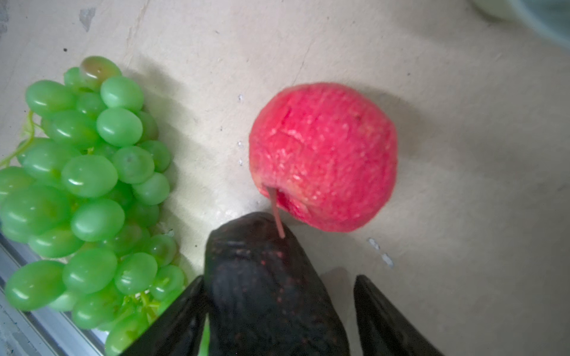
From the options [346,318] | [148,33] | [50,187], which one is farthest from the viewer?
[148,33]

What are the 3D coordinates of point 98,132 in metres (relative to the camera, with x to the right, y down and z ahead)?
(-0.091, -0.020, 0.099)

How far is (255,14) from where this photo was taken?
0.388 ft

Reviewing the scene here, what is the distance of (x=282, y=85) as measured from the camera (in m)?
0.114

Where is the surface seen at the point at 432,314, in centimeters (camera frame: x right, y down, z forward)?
(7.1, 6.1, 9.5)

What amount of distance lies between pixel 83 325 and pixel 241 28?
163 mm

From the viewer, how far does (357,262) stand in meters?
0.103

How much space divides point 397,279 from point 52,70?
0.919 ft

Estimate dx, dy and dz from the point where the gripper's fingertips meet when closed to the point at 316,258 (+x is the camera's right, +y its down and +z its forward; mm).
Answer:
(20, -9, 14)

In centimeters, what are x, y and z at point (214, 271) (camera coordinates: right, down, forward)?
(-2.5, 3.3, 7.3)

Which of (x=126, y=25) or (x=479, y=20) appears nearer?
(x=479, y=20)

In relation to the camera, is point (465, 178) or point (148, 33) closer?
point (465, 178)

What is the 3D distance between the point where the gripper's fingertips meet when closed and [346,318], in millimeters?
40

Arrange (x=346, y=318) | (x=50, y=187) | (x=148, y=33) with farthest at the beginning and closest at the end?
(x=148, y=33) > (x=346, y=318) > (x=50, y=187)

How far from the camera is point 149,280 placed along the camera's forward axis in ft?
0.338

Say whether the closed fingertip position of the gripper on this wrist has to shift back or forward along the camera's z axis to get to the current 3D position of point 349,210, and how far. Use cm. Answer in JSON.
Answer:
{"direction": "back", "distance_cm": 3.3}

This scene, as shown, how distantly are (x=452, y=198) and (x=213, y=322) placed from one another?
113 mm

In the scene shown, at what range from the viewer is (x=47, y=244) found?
86 millimetres

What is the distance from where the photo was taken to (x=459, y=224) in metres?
0.092

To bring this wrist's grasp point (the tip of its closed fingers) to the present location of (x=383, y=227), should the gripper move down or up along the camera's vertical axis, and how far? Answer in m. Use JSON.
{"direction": "up", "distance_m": 0.026}

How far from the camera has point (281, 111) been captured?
6.1cm

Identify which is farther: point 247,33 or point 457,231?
point 247,33

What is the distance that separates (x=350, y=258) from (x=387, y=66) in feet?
0.306

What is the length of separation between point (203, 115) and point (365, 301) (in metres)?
0.124

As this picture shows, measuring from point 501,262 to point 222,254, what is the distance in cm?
12.0

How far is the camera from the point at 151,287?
11.3cm

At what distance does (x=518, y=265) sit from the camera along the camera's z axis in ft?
0.285
